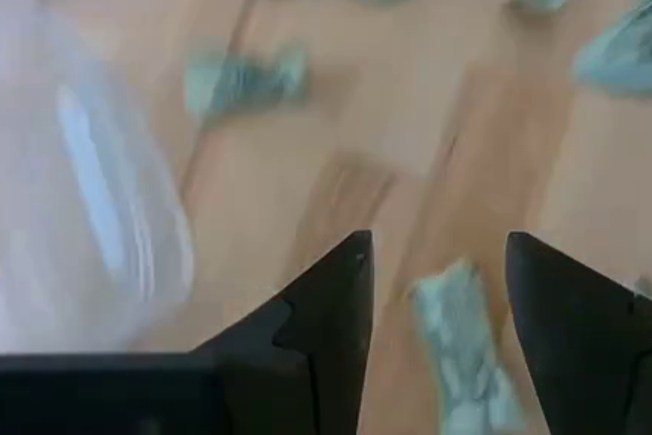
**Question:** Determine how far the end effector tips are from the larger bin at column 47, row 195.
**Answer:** approximately 20.0 cm

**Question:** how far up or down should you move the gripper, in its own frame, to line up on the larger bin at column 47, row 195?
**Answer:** down: 3.1 cm

